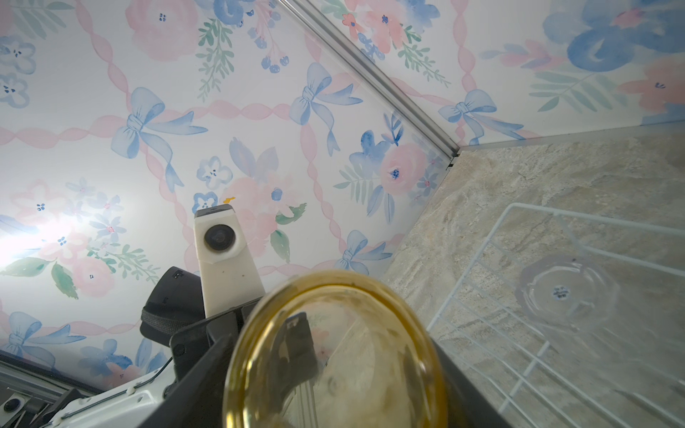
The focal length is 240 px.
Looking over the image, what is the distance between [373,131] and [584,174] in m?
0.412

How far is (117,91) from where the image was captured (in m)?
0.494

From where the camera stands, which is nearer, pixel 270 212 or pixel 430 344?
pixel 430 344

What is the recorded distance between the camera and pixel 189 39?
517 millimetres

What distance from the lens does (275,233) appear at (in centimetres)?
61.6

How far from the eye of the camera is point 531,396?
26.6 cm

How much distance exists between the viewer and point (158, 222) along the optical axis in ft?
1.796

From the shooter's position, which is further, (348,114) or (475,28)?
(348,114)

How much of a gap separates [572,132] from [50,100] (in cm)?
95.9

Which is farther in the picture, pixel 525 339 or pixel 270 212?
pixel 270 212

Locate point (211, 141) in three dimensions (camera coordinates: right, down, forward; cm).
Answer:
(-25.7, -15.7, 54.9)

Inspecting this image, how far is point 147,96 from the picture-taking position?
1.666 ft

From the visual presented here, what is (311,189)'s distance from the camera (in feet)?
2.041

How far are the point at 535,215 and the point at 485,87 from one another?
233mm

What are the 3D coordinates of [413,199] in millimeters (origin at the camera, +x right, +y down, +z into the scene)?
(256, -41, 690)

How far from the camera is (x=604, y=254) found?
0.270 meters

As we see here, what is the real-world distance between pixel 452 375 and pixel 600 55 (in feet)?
1.443

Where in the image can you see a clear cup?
(564, 293)
